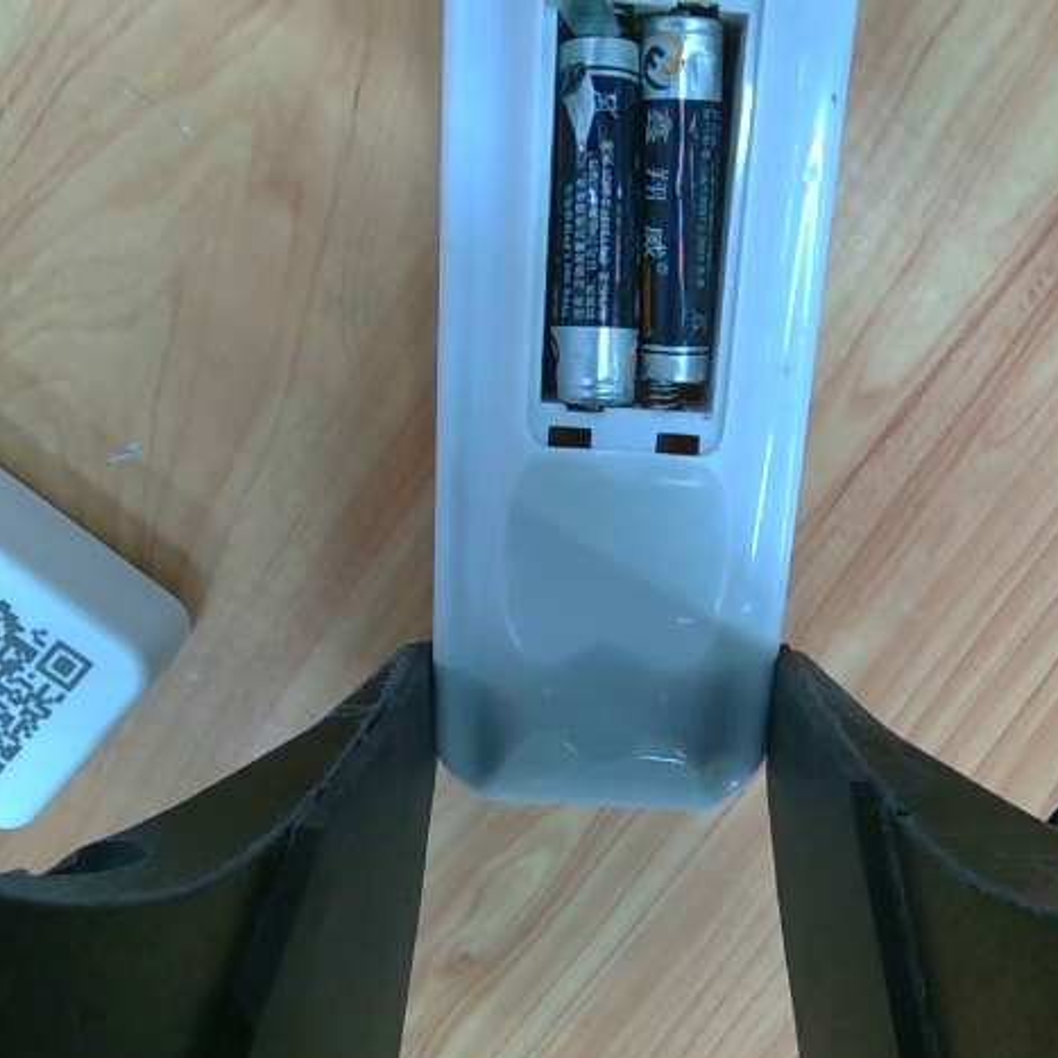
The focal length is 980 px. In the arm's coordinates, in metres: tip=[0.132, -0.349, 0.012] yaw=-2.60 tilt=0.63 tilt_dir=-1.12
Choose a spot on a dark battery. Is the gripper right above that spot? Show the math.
Dark battery: at (599, 62)
Spot straight below the gripper: (604, 667)
Error right in the picture ≈ -0.003 m
Error up in the picture ≈ 0.081 m
Picture right, in the arm's axes = (cos(yaw), sin(yaw)) = (cos(-2.60), sin(-2.60)) = (-0.857, -0.516)
Picture up, in the arm's axes = (-sin(yaw), cos(yaw)) = (0.516, -0.857)
Move = error right × picture right + error up × picture up = -0.003 × (-0.857, -0.516) + 0.081 × (0.516, -0.857) = (0.044, -0.068) m
Goal = tip + move = (0.132, -0.349) + (0.044, -0.068) = (0.176, -0.417) m
Distance to move = √(0.044² + (-0.068)²) = 0.081 m
Lined up (within 0.02 m)? 0.081 ≥ 0.02, so no
